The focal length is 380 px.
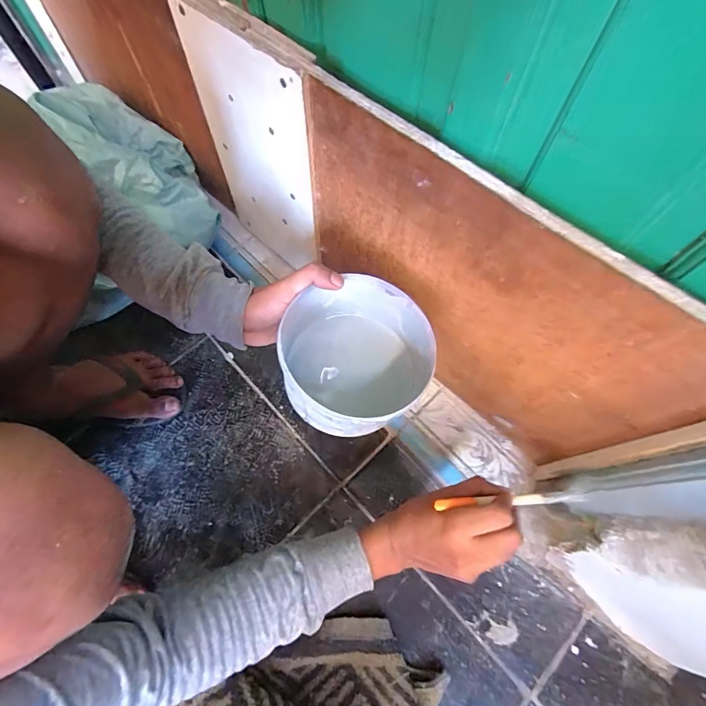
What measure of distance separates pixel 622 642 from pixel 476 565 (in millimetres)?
268

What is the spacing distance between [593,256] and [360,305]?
0.22 m

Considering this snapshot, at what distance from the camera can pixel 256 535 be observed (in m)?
0.48

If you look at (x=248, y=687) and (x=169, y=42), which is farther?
(x=169, y=42)

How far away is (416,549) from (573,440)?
20.0cm

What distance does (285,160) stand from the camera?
0.41 meters

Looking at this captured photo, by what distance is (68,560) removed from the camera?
0.555 ft

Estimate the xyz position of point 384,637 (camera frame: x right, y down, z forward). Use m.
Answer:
(0.035, 0.313, 0.423)

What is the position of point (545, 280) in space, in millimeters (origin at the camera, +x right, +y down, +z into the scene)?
(144, -54, 287)

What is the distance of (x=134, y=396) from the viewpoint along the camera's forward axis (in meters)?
0.52

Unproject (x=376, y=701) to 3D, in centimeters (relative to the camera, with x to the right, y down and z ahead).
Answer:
(2.4, 35.8, 39.4)

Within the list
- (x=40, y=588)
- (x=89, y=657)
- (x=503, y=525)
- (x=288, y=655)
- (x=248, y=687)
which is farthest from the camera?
(x=288, y=655)

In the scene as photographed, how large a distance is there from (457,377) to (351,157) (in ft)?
0.95

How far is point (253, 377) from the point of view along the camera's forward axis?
0.57m

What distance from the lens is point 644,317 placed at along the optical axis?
25.0cm

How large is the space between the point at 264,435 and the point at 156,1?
50.3 cm

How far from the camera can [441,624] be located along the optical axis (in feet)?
1.47

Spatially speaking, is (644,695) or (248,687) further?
(644,695)

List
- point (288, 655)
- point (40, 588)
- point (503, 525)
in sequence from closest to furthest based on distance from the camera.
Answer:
point (40, 588)
point (503, 525)
point (288, 655)

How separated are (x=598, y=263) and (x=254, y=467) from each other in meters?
0.45

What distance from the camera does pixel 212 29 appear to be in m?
0.35

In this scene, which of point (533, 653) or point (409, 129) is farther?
point (533, 653)

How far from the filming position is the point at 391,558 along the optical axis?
1.229 ft
